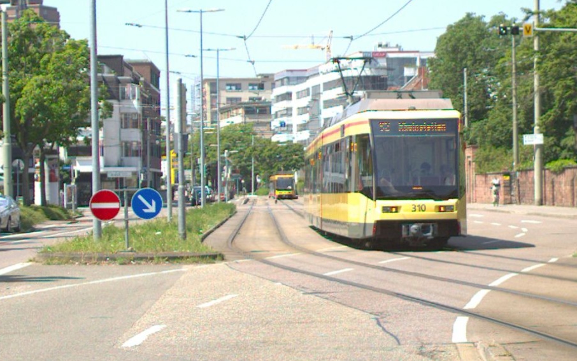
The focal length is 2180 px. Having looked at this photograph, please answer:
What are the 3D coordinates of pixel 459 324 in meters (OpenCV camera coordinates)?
(1.67, 1.40, 21.34)

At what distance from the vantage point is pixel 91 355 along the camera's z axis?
61.1 ft

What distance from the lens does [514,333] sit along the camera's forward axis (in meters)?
20.0

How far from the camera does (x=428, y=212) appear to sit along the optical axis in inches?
1805

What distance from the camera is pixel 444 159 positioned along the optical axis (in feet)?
170

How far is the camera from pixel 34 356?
18624 mm

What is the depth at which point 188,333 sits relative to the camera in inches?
823

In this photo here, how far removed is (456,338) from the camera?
1963cm

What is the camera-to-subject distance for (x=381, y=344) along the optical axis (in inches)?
755

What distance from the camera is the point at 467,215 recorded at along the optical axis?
4590 centimetres
